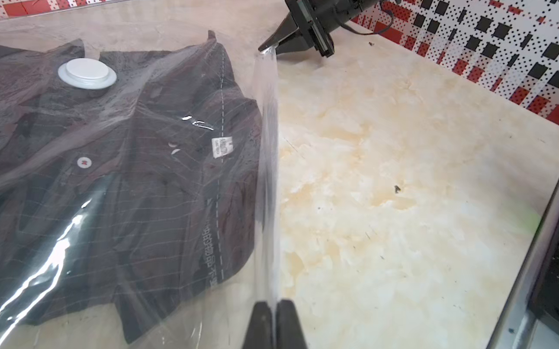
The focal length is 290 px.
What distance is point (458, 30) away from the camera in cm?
54.5

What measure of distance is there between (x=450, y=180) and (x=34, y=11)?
2.386ft

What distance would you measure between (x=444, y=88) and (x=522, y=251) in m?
0.265

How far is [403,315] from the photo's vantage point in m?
0.241

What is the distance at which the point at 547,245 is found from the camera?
301 millimetres

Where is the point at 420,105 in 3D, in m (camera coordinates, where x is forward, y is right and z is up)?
(0.431, 0.207, 0.097)

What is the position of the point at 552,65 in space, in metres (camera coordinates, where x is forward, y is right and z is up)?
(0.478, 0.445, 0.168)

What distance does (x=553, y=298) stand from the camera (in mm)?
257

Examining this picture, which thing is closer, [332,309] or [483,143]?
[332,309]

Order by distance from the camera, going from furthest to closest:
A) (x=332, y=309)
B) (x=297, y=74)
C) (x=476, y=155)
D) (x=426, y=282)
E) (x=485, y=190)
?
(x=297, y=74), (x=476, y=155), (x=485, y=190), (x=426, y=282), (x=332, y=309)

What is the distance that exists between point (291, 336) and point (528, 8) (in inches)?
24.60

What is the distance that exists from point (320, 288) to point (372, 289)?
4.4 cm

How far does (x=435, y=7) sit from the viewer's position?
0.552 m

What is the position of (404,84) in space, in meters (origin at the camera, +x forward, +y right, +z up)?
(0.463, 0.199, 0.136)

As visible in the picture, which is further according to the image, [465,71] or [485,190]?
[465,71]

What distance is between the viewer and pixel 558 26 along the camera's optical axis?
1.480 ft

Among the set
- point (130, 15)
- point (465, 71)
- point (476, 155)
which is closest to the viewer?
point (476, 155)

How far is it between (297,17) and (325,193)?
0.236 metres

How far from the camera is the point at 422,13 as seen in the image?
22.56 inches

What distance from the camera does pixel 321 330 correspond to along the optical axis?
22.5 centimetres

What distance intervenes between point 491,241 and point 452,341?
11.4 centimetres

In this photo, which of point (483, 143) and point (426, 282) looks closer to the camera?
point (426, 282)

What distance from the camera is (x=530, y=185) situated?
355 millimetres
